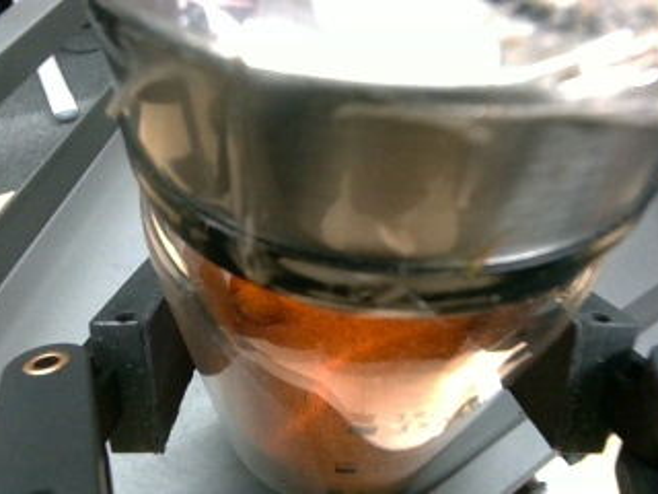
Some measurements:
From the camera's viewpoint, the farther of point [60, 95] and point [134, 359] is point [60, 95].
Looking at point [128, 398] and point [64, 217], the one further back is point [64, 217].
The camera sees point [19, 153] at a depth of 1340 millimeters.
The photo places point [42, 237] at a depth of 198 millimeters.
